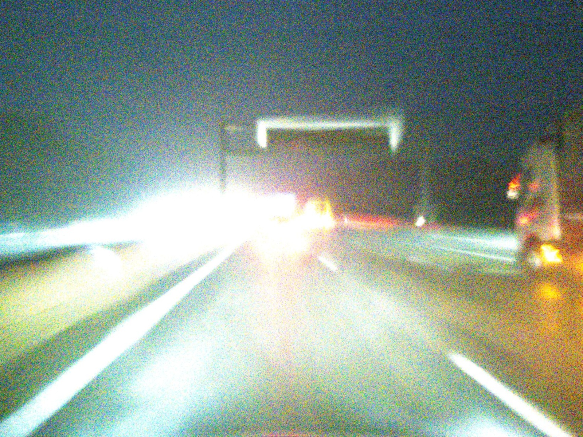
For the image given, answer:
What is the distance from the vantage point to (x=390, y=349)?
22.3 ft

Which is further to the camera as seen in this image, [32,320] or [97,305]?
[97,305]

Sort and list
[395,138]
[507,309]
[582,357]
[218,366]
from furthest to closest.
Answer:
[395,138] > [507,309] > [582,357] > [218,366]

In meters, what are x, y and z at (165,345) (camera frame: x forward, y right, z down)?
(6.88, -1.48, 1.42)

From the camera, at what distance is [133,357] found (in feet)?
20.7

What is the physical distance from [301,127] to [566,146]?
4081cm

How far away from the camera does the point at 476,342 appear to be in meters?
7.07

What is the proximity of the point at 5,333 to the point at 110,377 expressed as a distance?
152 cm

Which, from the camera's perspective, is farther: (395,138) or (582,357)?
(395,138)

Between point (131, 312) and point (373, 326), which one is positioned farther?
point (131, 312)

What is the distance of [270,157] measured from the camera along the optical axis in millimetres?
54423

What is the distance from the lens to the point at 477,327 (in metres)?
8.38

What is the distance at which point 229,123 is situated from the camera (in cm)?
5456

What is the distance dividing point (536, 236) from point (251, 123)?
40584mm

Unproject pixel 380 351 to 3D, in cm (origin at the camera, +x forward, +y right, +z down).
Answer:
(672, 102, 145)

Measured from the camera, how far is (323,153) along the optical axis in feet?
179

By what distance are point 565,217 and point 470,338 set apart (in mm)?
8112

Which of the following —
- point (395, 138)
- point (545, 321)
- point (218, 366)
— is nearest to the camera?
point (218, 366)

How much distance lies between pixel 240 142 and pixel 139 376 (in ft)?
161

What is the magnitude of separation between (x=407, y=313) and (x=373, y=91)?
4666 centimetres

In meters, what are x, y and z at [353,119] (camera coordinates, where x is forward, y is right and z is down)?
(54.39, 5.75, -8.73)

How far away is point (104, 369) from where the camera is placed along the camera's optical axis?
19.7 feet

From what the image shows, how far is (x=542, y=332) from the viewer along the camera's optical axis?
25.7 ft
